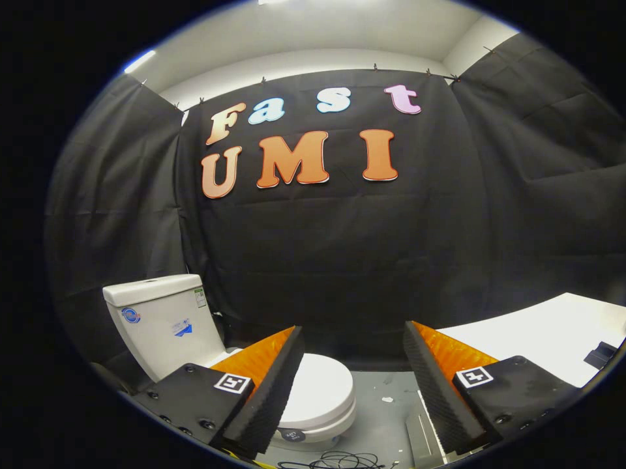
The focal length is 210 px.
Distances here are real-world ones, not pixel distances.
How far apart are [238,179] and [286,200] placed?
36.4cm

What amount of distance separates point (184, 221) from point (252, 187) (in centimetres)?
59.8

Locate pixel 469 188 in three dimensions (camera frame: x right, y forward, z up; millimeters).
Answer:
(780, 855, 287)

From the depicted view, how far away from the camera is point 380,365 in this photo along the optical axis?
962 mm

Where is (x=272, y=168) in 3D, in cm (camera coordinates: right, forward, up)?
(-23.5, 112.9, 41.9)

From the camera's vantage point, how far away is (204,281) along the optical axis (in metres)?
1.278

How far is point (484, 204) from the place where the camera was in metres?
0.827

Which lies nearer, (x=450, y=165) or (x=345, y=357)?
(x=450, y=165)

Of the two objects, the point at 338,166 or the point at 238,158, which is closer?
the point at 338,166

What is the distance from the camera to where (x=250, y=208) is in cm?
116.7

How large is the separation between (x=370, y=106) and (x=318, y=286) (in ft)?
3.951

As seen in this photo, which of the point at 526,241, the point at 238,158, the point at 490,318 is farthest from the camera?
the point at 238,158

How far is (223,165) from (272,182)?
42.9 cm

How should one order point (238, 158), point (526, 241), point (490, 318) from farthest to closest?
1. point (238, 158)
2. point (490, 318)
3. point (526, 241)

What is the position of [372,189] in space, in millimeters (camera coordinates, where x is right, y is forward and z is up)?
(283, 1001, 255)

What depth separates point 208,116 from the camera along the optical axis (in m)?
1.353

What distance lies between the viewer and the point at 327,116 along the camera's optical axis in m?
1.068

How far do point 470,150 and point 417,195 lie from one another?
463mm

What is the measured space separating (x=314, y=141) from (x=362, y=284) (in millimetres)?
909

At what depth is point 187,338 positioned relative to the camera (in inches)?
20.06

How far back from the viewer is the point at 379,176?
991 mm

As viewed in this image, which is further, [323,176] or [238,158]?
[238,158]

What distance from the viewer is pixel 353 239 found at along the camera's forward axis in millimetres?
1022
